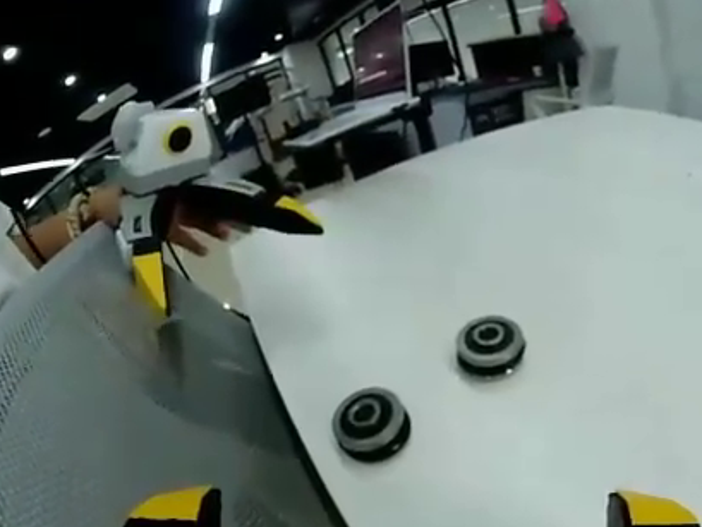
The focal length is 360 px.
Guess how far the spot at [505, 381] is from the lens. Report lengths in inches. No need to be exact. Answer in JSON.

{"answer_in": 8}

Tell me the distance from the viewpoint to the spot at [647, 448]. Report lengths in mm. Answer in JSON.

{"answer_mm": 118}

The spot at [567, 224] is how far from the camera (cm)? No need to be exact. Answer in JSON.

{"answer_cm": 32}

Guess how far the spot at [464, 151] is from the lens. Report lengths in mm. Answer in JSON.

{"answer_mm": 640}

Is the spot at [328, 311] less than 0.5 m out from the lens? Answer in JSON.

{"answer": true}

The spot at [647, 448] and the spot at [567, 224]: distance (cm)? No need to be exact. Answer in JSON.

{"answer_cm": 25}

